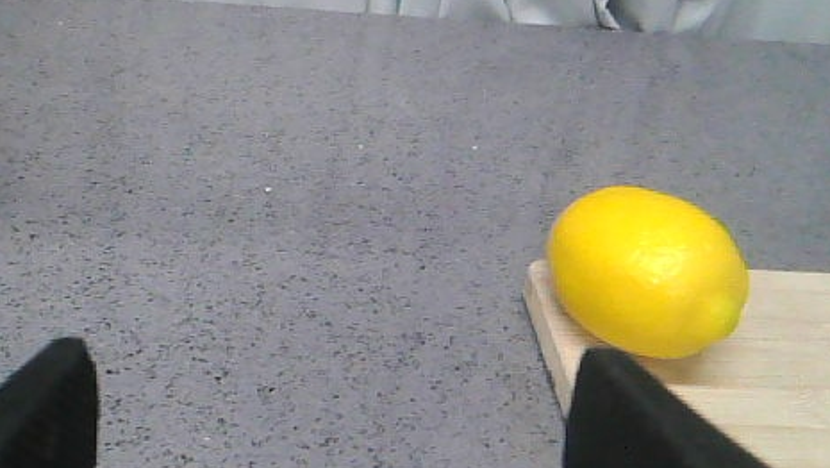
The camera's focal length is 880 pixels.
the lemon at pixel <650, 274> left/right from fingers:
right by 12 cm
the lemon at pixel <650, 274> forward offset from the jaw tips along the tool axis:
21 cm
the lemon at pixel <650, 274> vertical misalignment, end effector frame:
down by 9 cm
